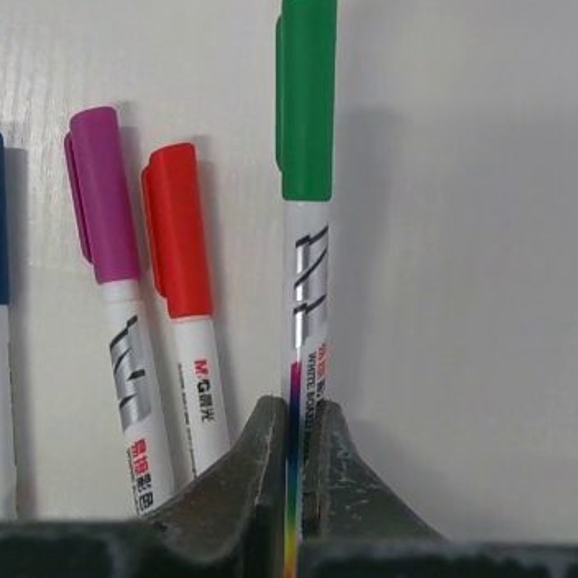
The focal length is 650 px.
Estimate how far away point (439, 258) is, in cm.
16.5
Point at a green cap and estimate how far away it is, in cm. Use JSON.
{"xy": [307, 10], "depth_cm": 12.5}
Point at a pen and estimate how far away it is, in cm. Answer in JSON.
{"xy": [92, 153], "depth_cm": 15.2}
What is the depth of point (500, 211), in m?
0.17
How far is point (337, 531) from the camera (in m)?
0.08
